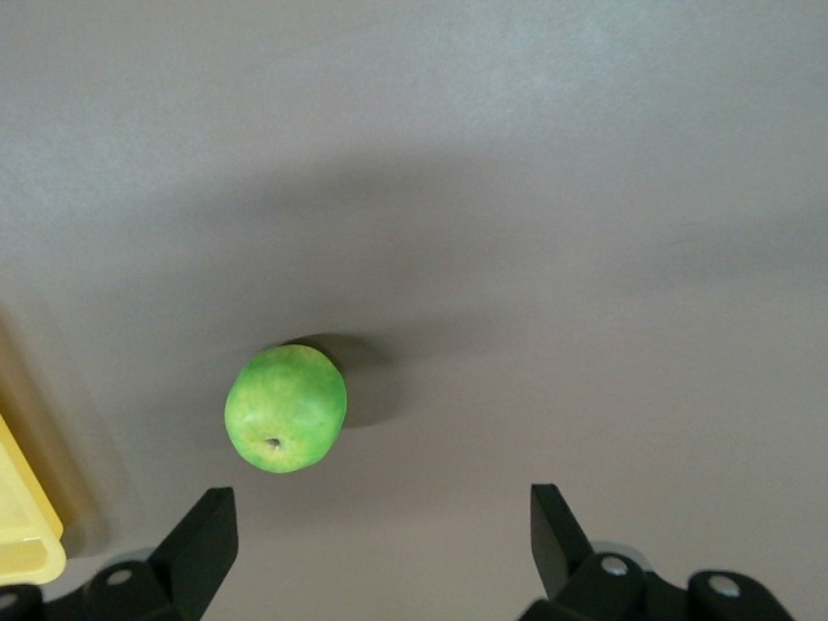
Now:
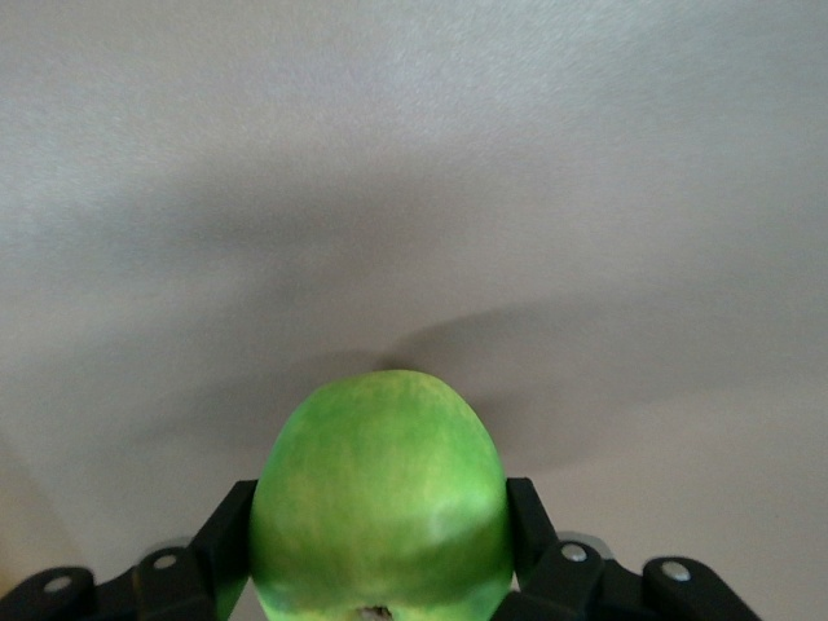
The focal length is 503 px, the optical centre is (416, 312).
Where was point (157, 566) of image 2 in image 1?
on the gripper
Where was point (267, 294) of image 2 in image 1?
[231, 320]
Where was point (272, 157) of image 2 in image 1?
[235, 252]
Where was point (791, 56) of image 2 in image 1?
[495, 223]
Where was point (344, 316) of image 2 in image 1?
[271, 335]
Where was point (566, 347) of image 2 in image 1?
[391, 361]
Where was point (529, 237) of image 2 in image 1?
[368, 302]
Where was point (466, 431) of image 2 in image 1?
[307, 398]
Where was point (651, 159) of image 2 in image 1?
[429, 267]
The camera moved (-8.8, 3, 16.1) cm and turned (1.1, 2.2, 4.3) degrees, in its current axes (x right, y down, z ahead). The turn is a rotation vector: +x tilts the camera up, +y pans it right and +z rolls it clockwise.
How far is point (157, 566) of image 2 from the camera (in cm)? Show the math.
Same point in image 1: it moves with the camera, so can't triangulate
Depth by eye ≈ 10.6 cm
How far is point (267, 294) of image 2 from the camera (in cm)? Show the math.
Same point in image 1: (231, 320)
Lens distortion: small
Corrected for the turn = (231, 320) rotated by (-1.1, -2.2, -4.3) degrees = (210, 345)
Shift in x = 210 - 267 = -57 px
Pixels from centre = 210 - 416 = -206 px
Depth = (focal length * move right - pixels from centre * move ahead) / shift = (503 * (-8.8) - (-206) * 16.1) / (-57) = (-4426.4 - (-3316.6)) / (-57) = -1109.8 / (-57) = 19.5 cm
